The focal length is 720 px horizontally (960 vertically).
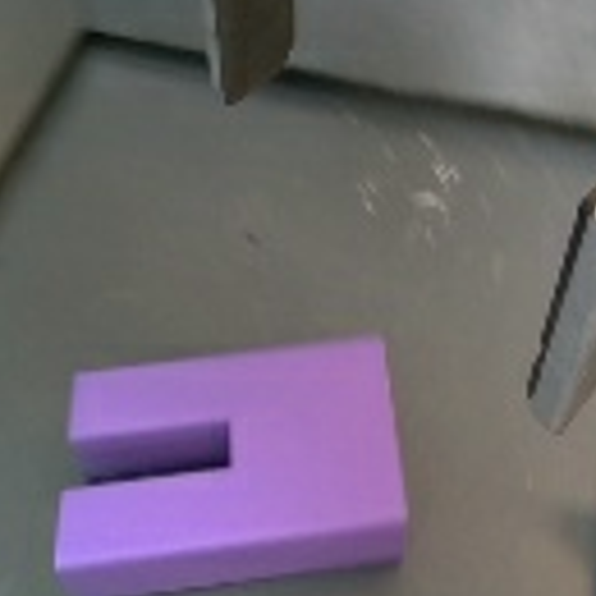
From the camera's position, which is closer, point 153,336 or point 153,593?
point 153,593

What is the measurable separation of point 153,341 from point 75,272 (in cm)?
4.3

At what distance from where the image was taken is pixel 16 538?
229 millimetres

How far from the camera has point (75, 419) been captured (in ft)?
0.74

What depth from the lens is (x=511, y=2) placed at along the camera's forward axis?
30.5 cm

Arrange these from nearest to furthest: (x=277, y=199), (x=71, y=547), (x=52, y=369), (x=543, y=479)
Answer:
(x=71, y=547) < (x=543, y=479) < (x=52, y=369) < (x=277, y=199)

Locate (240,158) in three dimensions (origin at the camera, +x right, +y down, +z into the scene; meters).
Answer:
(-0.024, -0.045, 0.315)

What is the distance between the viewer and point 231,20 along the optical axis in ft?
0.55

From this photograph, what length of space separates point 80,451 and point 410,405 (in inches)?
4.27

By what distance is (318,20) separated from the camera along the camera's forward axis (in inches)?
12.84

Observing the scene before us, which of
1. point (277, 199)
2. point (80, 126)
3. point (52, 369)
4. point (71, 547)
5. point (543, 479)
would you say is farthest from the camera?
point (80, 126)

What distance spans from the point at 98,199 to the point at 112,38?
3.41 inches

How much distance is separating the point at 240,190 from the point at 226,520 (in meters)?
0.13

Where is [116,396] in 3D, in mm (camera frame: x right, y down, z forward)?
(-57, 24, 230)

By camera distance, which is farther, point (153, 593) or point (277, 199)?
point (277, 199)

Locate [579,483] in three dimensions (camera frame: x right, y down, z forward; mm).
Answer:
(92, 45, 226)

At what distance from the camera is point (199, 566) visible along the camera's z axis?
0.21m

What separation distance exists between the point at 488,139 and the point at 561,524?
141mm

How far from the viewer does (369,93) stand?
1.089 feet

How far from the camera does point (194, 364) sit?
23.4cm

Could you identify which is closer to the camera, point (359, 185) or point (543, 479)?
point (543, 479)

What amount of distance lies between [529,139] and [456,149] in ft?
0.11

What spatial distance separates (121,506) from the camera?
0.21 m
